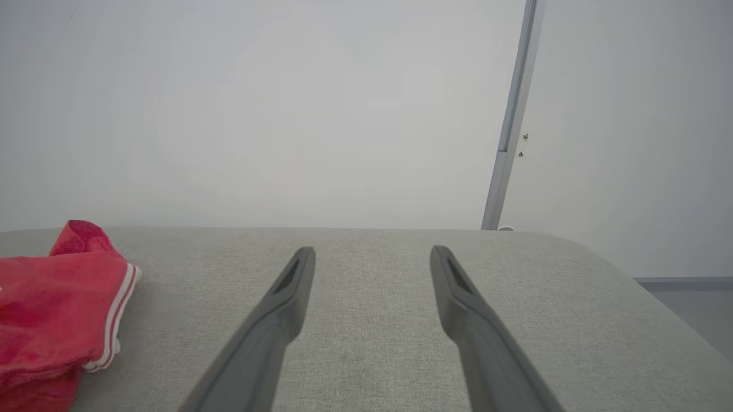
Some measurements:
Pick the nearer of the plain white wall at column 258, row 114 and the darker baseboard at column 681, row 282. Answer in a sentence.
Of the plain white wall at column 258, row 114 and the darker baseboard at column 681, row 282, the lower depth value goes to the plain white wall.

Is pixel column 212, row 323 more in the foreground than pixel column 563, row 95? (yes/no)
yes

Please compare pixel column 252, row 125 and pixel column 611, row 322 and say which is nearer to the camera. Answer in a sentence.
Between pixel column 611, row 322 and pixel column 252, row 125, the nearer to the camera turns out to be pixel column 611, row 322.

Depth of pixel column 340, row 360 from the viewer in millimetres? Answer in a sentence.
The distance between the lens and pixel column 340, row 360 is 229mm.

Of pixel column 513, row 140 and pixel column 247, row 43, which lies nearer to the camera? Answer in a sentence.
Of pixel column 513, row 140 and pixel column 247, row 43, the lower depth value goes to pixel column 247, row 43.

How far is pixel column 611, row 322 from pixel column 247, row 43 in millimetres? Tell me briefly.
Straight-line distance, pixel column 611, row 322 to pixel column 247, row 43: 634mm.

